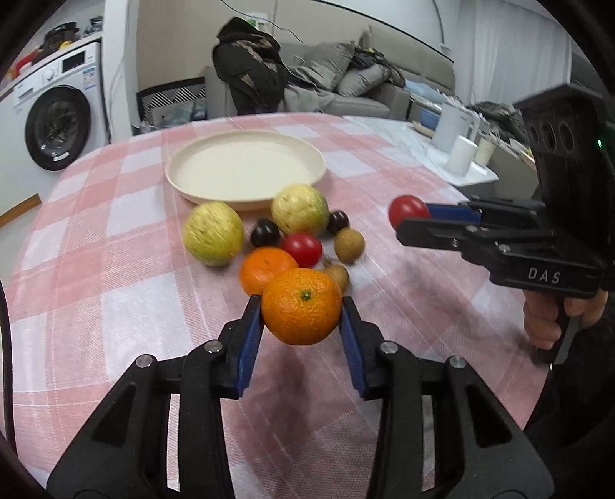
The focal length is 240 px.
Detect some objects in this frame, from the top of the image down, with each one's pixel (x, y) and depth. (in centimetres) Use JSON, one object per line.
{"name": "gray pillow", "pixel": [336, 57], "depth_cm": 119.3}
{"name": "black jacket", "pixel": [246, 58], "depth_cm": 81.9}
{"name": "gray pillow", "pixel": [355, 83], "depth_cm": 132.8}
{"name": "gray sofa", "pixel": [388, 100], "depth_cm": 141.4}
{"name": "white plastic pitcher", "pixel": [456, 120], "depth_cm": 72.4}
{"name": "white cup", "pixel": [486, 149], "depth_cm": 75.7}
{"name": "white cup", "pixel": [463, 151], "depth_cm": 59.4}
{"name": "beige round plate", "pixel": [244, 170], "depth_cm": 29.2}
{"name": "dark purple grape", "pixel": [338, 220], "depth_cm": 21.3}
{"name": "dark purple grape", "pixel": [266, 232], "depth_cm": 19.2}

